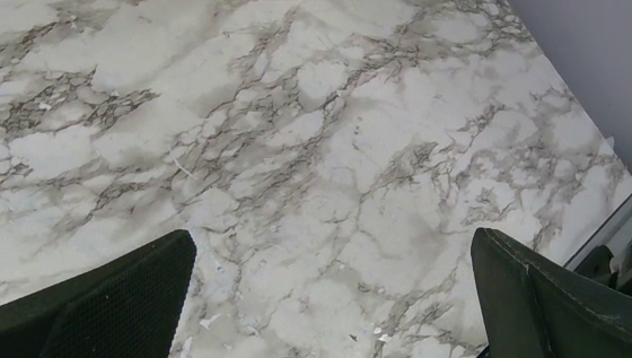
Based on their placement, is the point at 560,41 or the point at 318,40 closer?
the point at 318,40

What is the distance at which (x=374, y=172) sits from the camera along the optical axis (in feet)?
1.708

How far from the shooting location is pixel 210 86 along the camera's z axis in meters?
0.487

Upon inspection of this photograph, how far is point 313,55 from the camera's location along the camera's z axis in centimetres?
54.9

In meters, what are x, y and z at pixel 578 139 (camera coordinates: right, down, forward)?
(0.379, -0.057, 0.676)

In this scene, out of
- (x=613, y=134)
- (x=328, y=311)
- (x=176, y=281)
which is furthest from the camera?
(x=613, y=134)

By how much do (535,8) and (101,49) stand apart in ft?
2.067

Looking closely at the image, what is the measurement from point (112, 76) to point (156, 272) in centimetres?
37.7

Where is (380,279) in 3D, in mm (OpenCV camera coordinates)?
(64, 98, 475)

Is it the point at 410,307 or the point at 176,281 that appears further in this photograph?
the point at 410,307

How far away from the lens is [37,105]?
421mm

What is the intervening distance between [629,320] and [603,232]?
25.22 inches

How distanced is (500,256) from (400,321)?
366 mm

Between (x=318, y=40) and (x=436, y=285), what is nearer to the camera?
(x=436, y=285)

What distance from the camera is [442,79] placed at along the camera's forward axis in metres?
0.615

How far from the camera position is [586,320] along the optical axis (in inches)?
3.06

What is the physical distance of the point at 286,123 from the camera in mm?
503

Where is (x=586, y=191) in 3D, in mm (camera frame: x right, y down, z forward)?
(370, 17, 639)

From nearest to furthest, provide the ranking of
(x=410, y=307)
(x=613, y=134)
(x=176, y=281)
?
(x=176, y=281) → (x=410, y=307) → (x=613, y=134)

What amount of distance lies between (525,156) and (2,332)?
63.2cm

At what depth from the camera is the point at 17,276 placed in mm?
370

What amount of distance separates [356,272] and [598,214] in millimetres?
384

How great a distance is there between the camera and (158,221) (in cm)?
42.0
